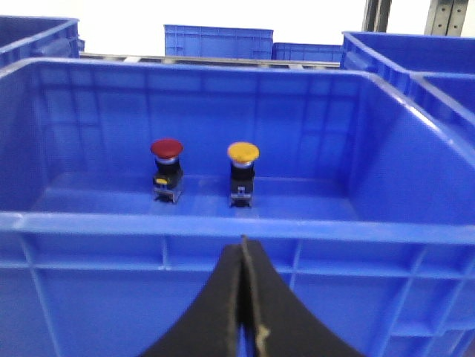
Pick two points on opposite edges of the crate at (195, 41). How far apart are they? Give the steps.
Physical span: about 33.3 cm
Edge pixels: (165, 39), (271, 45)
Apparent span = sqrt((271 - 165)^2 + (45 - 39)^2) = 106 px
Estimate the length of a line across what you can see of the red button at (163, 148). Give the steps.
Physical span: about 3.7 cm
Edge pixels: (151, 148), (182, 148)
Apparent span = 182 - 151 = 31 px
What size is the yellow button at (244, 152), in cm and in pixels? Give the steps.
Physical span: about 3.6 cm
Edge pixels: (228, 152), (259, 152)
Apparent span = 259 - 228 = 31 px
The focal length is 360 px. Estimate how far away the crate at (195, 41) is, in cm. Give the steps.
Distance = focal length * physical span / apparent span = 360 * 33.3 / 106 = 113.1 cm
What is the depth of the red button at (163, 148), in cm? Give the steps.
Distance = focal length * physical span / apparent span = 360 * 3.7 / 31 = 43.0 cm
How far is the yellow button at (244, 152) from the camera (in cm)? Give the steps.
Distance = focal length * physical span / apparent span = 360 * 3.6 / 31 = 41.8 cm
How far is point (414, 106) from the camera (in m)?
0.338
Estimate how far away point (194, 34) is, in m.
1.130
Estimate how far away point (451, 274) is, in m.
0.182
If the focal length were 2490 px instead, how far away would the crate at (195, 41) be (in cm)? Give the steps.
Distance = focal length * physical span / apparent span = 2490 * 33.3 / 106 = 782.2 cm
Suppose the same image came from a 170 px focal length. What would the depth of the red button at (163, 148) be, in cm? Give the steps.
Distance = focal length * physical span / apparent span = 170 * 3.7 / 31 = 20.3 cm
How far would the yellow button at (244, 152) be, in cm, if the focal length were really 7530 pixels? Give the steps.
Distance = focal length * physical span / apparent span = 7530 * 3.6 / 31 = 874.5 cm
